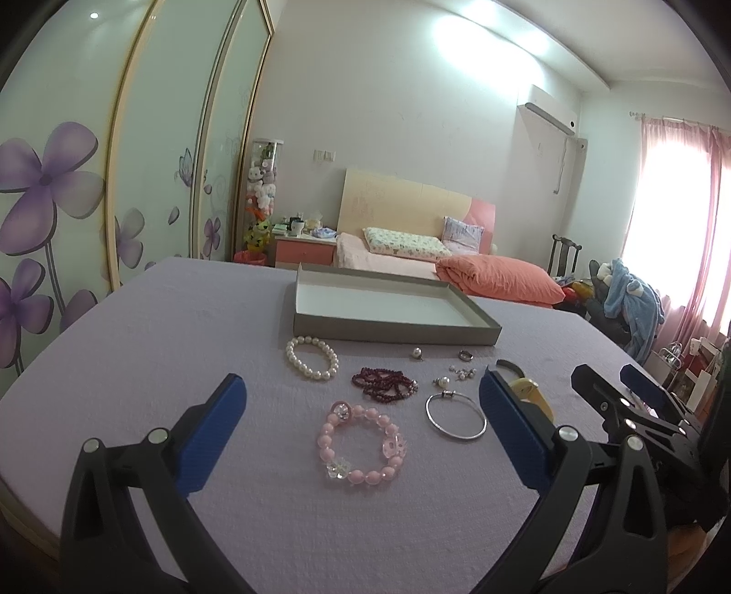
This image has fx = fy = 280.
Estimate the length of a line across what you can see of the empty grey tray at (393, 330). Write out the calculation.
Actual span ≈ 34.6 cm
Edges: (294, 298), (497, 321)
Apparent span = √((497 - 294)² + (321 - 298)²) = 204 px
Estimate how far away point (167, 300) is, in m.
0.363
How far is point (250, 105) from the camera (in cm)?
172.8
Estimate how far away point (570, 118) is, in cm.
201.3
